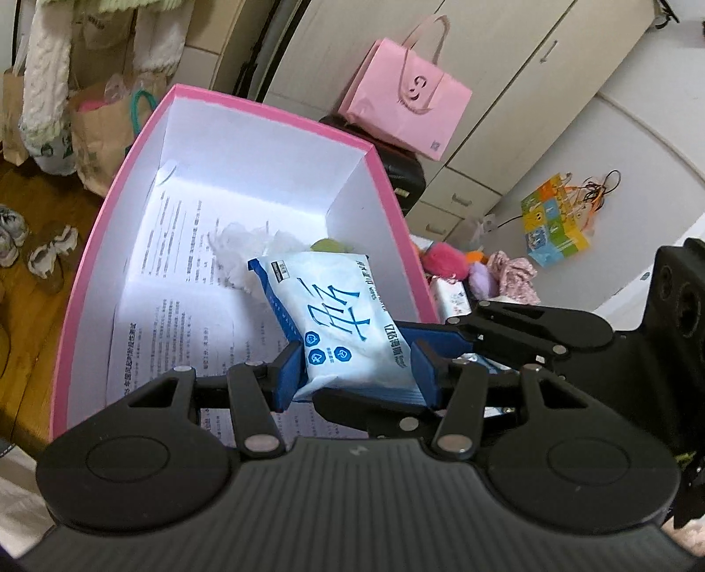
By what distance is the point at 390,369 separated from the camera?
0.139 metres

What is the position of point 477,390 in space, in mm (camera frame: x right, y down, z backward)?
(33, 32, -81)

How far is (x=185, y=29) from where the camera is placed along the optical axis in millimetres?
684

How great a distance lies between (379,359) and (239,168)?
24.3 cm

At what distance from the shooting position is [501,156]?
1092 millimetres

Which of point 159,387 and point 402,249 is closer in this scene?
point 159,387

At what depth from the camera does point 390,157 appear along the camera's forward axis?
2.851 feet

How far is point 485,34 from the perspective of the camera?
72.3 centimetres

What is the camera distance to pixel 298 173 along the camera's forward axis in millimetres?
315

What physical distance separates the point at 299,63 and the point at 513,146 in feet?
2.617

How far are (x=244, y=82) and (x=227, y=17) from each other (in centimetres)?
29.8

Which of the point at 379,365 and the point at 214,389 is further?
the point at 379,365

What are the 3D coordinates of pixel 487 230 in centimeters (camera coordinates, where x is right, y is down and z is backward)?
(53.9, -17.1, -126.9)

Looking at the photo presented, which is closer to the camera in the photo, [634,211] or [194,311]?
[194,311]

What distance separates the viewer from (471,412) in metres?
0.070

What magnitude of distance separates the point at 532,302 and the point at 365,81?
0.678 m

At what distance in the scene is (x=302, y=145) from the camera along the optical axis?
0.290 m
